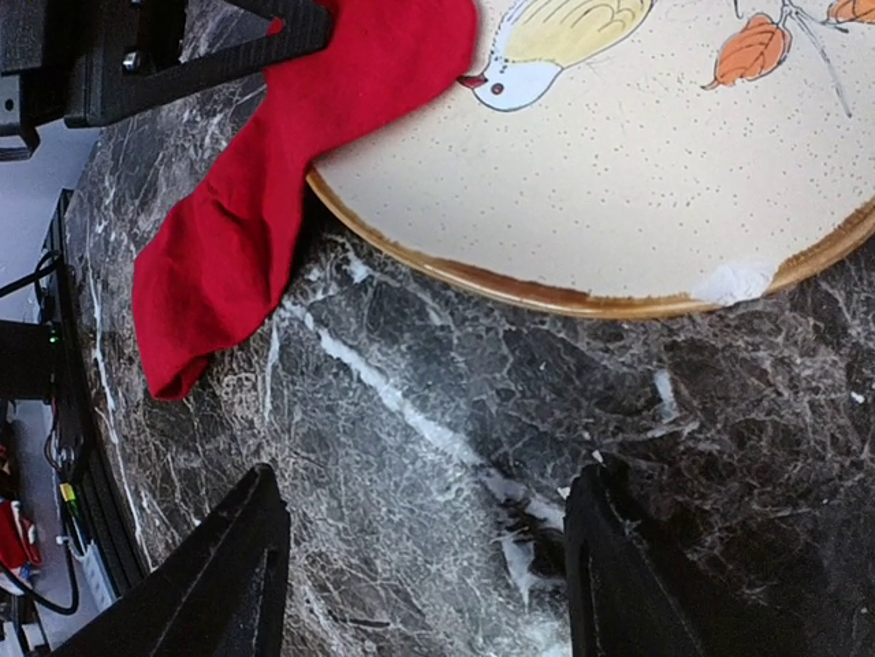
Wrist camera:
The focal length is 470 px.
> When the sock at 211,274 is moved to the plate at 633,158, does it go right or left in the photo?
Right.
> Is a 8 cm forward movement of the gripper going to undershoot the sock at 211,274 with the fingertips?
Yep.
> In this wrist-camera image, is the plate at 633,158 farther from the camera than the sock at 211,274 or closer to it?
Closer.
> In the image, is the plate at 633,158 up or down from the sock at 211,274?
Up.
